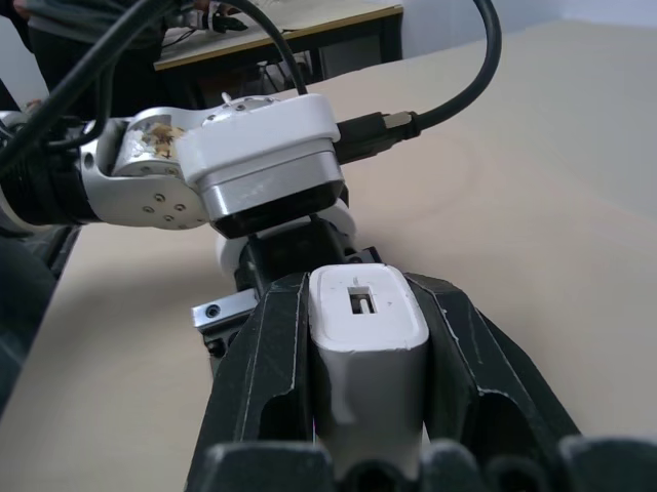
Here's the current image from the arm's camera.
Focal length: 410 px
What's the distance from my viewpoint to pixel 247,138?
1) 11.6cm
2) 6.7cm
1) 11.6cm
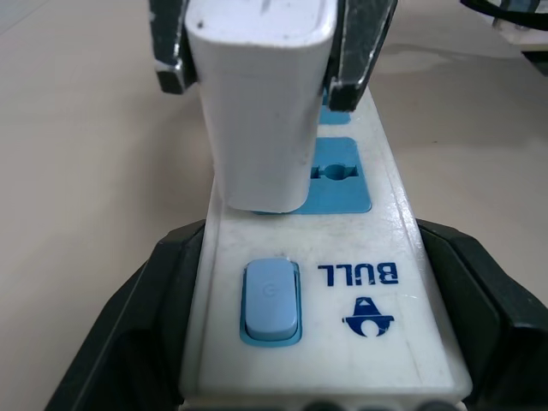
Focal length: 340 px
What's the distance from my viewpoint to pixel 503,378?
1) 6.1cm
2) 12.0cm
1) 6.1cm
